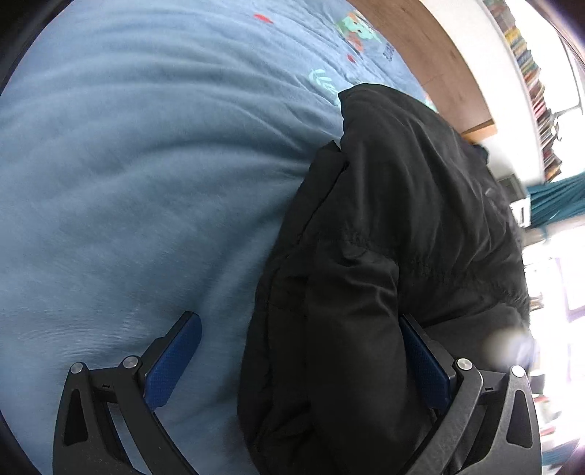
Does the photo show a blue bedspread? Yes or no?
Yes.
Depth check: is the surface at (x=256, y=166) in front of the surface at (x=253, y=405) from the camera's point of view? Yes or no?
No.
